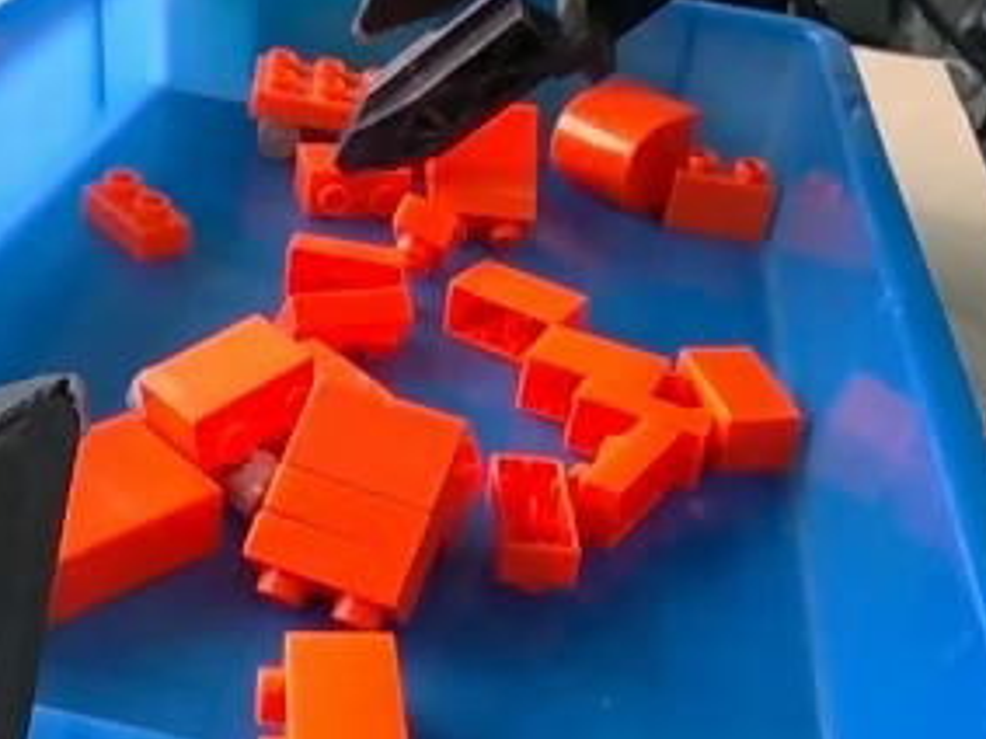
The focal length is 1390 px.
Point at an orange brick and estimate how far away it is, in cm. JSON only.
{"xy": [329, 698], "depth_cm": 20.3}
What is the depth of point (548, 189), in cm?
41.4
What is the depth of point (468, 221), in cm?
36.9
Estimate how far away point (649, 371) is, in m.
0.301
